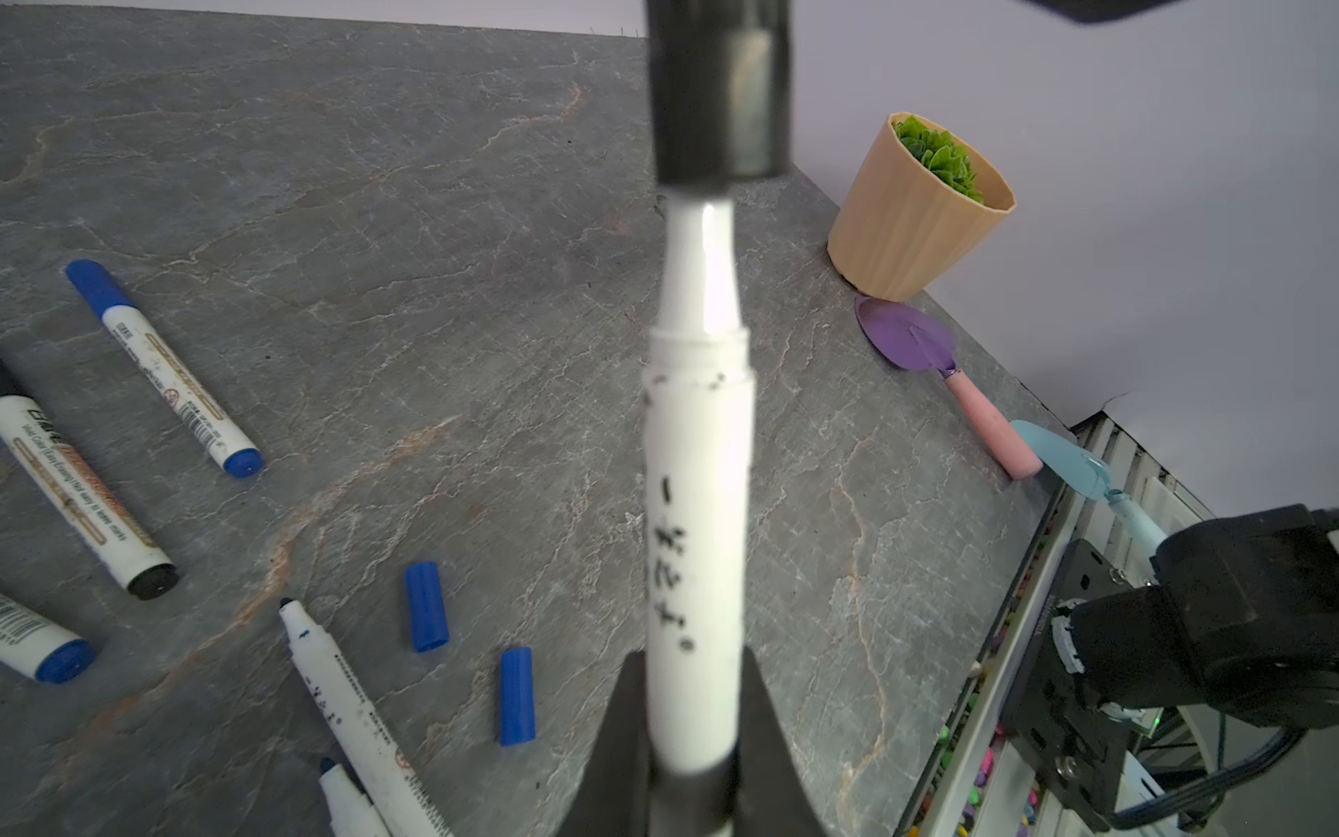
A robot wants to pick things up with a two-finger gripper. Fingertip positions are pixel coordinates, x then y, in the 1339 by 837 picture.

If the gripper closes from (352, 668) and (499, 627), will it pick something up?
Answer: No

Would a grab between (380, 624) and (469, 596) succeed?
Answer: Yes

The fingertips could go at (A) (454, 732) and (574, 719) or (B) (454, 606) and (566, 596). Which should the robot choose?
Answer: A

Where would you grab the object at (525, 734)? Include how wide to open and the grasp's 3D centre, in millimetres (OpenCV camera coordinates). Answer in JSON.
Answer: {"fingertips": [[473, 704], [557, 688]], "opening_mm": 35, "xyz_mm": [-71, 117, 207]}

